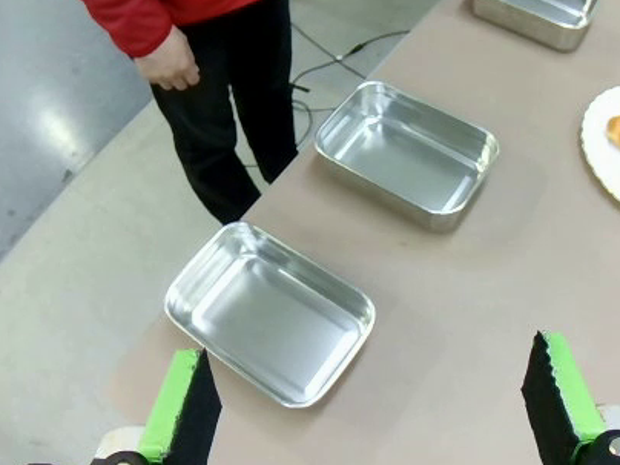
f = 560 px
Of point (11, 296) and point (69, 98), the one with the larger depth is point (69, 98).
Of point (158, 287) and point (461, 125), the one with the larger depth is point (158, 287).
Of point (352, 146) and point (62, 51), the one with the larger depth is point (62, 51).
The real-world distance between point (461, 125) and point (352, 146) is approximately 0.13 meters.
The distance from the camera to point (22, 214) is 1.83 meters.
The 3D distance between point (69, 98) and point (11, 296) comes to 0.86 meters.
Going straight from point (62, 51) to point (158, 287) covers 1.34 meters.
